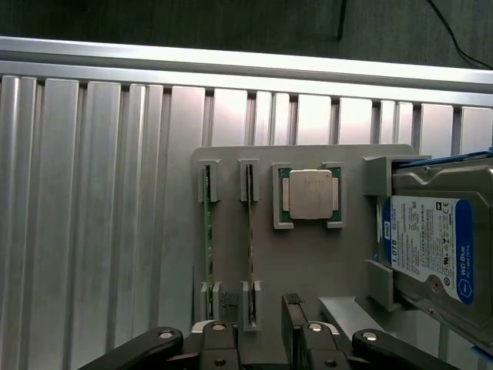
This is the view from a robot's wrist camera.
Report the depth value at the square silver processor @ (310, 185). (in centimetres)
The square silver processor @ (310, 185) sits about 26.4 centimetres away.
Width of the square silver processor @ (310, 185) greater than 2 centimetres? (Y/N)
Y
